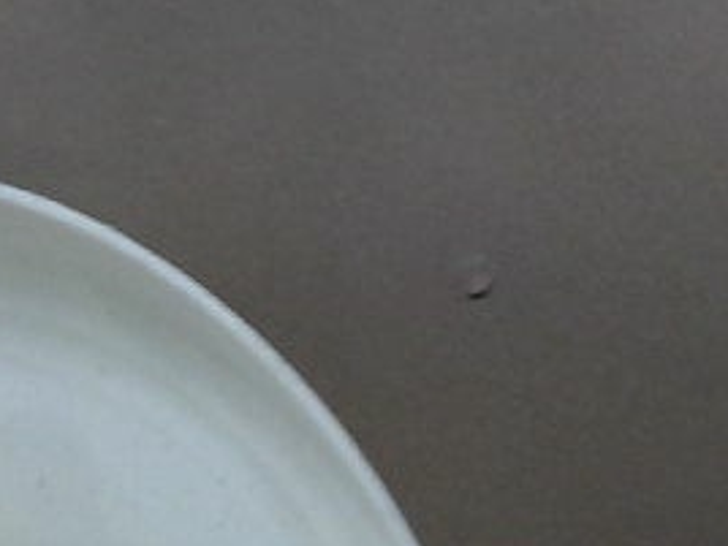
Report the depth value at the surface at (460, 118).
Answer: The depth is 196 millimeters.
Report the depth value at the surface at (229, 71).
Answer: The depth is 208 millimeters.
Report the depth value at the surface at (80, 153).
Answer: The depth is 214 millimeters.
